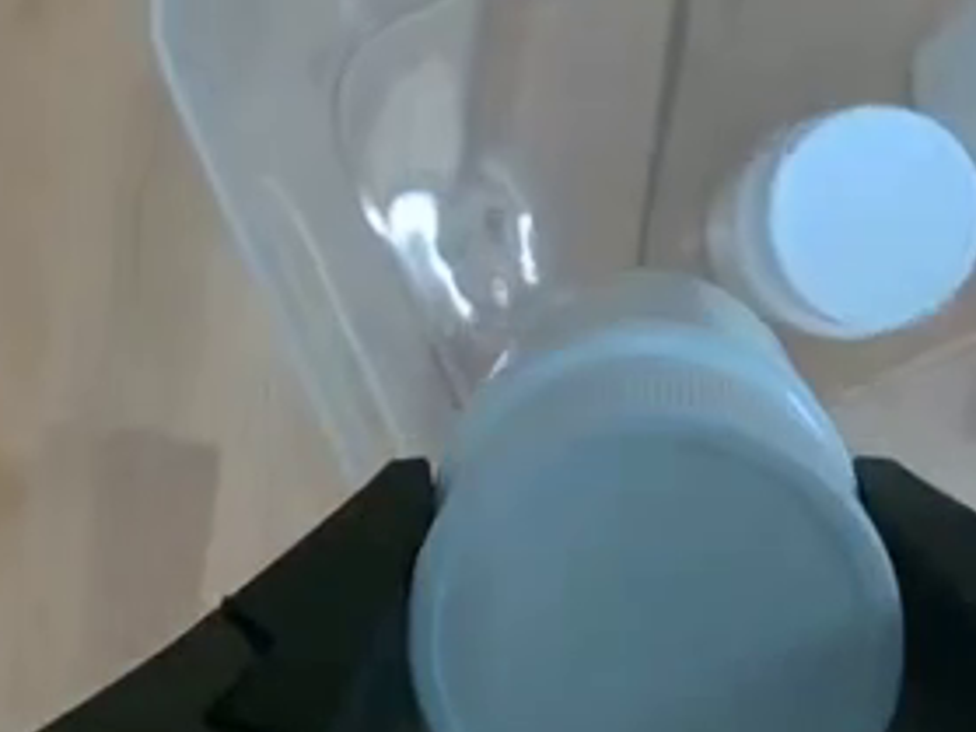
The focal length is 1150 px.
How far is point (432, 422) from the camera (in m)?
0.263
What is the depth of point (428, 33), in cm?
26.0
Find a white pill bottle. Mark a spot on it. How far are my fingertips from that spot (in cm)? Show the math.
Where the fingertips would meet: at (669, 529), depth: about 10.9 cm
White pill bottle: at (652, 586), depth: about 8.2 cm
Forward = object depth - fingertip depth = 8.2 - 10.9 = -2.7 cm
Right of the fingertips: about -0.4 cm
Down from the fingertips: about 0.0 cm
Straight-line distance = sqrt(forward^2 + right^2 + down^2) = sqrt((-2.7)^2 + (-0.4)^2 + 0.0^2) = 2.7 cm
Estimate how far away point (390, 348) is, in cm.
26.3
